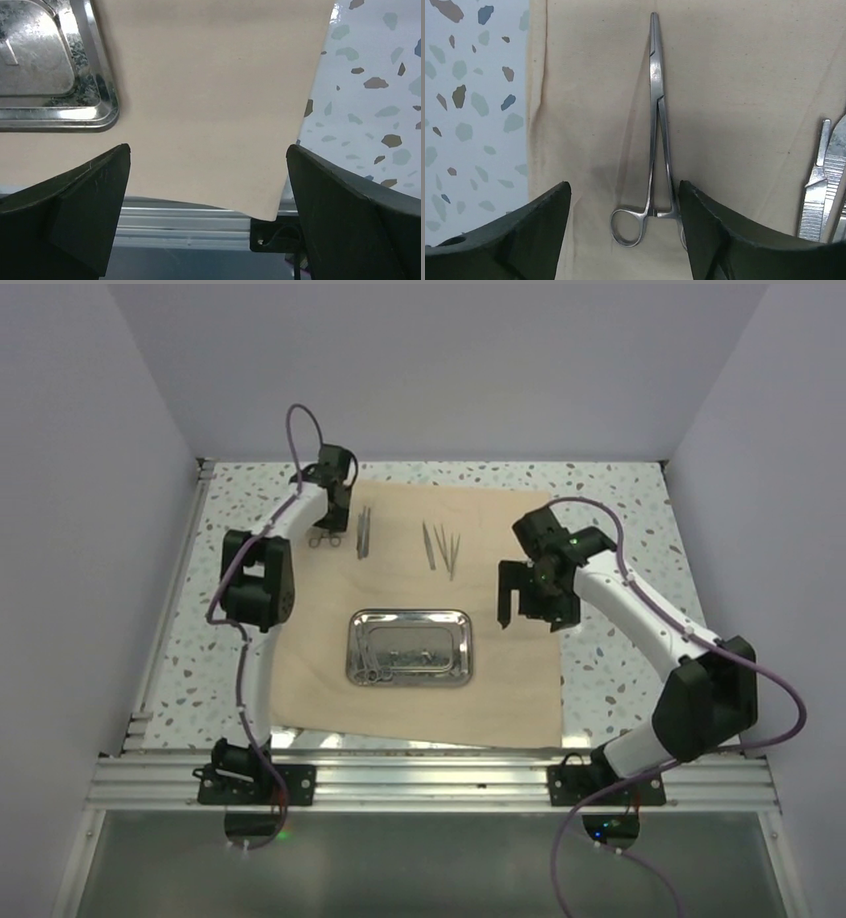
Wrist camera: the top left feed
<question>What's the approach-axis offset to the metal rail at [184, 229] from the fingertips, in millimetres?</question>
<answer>roughly 50 mm</answer>
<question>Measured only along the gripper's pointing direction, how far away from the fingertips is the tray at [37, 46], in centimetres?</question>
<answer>roughly 11.9 cm</answer>
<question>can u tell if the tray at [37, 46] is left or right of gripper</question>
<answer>left</answer>
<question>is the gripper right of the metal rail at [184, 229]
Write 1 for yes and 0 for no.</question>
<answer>1</answer>
